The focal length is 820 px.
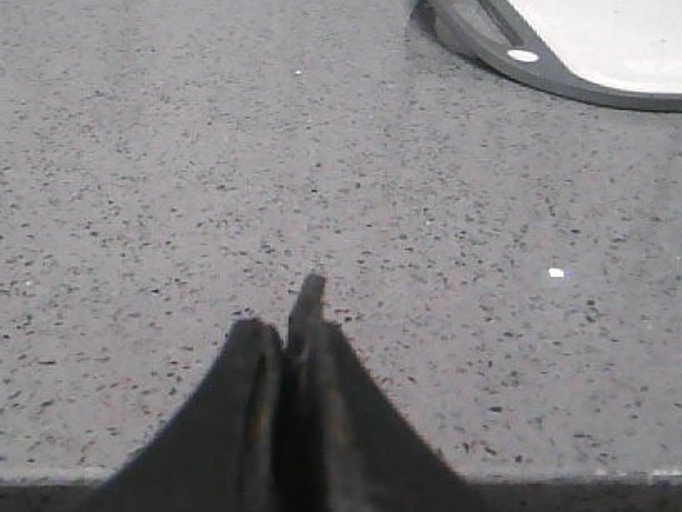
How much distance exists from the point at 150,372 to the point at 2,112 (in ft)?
0.562

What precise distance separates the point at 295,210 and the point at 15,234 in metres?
0.091

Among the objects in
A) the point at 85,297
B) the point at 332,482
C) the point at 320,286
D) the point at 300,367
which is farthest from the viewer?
the point at 85,297

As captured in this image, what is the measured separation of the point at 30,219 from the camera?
26.1 centimetres

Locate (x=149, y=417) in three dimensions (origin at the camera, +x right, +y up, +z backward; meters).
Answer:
(-0.045, -0.038, -0.195)

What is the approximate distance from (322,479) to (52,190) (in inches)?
8.55

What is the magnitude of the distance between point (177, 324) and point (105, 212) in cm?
6.4

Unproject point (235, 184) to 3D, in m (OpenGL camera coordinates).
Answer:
(-0.038, 0.026, -0.290)

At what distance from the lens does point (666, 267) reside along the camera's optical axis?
26.8cm

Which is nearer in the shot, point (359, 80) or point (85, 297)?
point (85, 297)

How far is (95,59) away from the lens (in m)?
0.380

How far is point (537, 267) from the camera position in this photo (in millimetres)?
262

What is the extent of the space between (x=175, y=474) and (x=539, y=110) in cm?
32.1

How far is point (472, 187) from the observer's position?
30.2cm

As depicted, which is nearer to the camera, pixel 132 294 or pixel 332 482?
pixel 332 482

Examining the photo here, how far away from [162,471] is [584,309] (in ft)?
0.621

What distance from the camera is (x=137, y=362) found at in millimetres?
210

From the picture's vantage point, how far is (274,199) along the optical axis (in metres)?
0.284

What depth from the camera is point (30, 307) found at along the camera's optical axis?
0.735 feet

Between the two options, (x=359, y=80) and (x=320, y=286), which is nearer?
(x=320, y=286)

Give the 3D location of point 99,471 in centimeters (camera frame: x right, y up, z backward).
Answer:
(-5.3, -4.7, -18.0)

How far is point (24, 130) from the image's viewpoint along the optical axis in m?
0.311

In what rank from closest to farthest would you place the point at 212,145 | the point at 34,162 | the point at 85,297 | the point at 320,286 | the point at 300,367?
the point at 300,367 < the point at 320,286 < the point at 85,297 < the point at 34,162 < the point at 212,145
